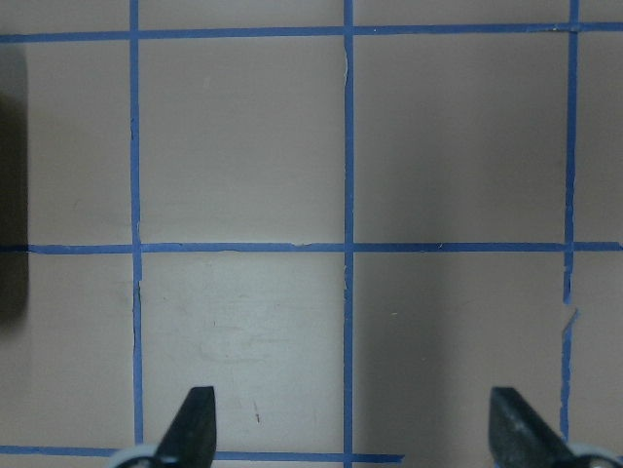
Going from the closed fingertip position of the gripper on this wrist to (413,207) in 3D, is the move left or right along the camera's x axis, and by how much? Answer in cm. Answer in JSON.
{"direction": "right", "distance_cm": 9.7}

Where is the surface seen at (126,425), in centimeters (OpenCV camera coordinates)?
(-21.7, 21.9, 52.1)

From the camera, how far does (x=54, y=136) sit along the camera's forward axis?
1.680ft

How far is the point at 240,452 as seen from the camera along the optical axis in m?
0.517

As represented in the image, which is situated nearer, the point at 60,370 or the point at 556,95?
the point at 556,95

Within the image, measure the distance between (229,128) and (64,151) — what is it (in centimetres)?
19.0

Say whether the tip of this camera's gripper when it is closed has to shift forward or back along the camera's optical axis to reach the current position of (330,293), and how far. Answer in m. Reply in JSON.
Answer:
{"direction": "forward", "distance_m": 0.346}

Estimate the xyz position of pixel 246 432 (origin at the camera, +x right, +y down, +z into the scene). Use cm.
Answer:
(-7.7, 22.4, 51.6)

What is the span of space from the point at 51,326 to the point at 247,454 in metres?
0.271

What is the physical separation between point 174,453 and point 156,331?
0.434 m

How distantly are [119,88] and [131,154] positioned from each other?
0.075 m

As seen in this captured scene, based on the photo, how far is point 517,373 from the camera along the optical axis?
0.502 metres

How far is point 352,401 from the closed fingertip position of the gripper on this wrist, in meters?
0.374

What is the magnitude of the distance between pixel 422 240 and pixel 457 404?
18.7cm

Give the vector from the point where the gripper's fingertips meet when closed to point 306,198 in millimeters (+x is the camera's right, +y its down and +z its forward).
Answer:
(-21, -99, 344)

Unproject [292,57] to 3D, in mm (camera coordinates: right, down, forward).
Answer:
(-24, -197, 499)

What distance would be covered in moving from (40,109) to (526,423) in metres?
0.571

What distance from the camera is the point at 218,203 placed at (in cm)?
50.8

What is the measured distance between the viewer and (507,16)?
19.21 inches

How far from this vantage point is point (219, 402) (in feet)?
1.692

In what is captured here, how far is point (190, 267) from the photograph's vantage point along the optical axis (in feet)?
1.679

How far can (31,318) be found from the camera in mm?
521

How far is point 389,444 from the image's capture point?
51.0 centimetres
